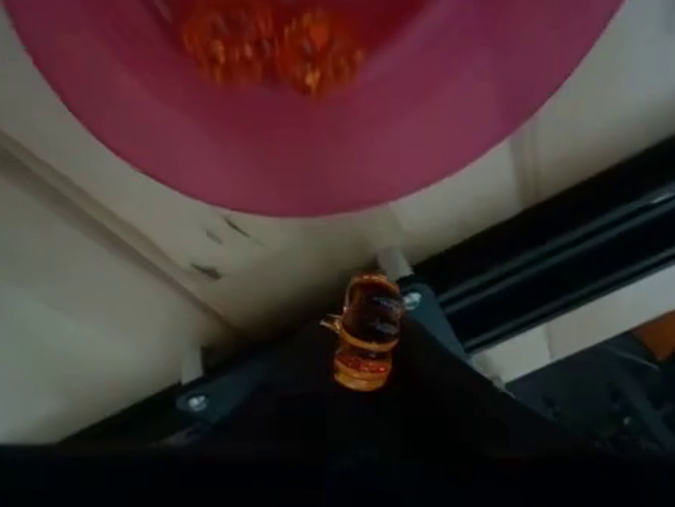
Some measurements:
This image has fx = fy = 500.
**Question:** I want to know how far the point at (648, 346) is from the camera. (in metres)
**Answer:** 1.792 metres

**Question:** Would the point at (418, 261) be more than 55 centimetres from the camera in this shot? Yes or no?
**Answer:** no

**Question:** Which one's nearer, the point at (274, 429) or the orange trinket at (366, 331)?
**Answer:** the point at (274, 429)

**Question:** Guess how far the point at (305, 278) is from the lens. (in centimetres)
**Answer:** 21.8 centimetres

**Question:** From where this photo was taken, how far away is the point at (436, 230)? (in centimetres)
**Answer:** 21.8 centimetres

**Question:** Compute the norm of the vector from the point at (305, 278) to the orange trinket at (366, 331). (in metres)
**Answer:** 0.124 metres

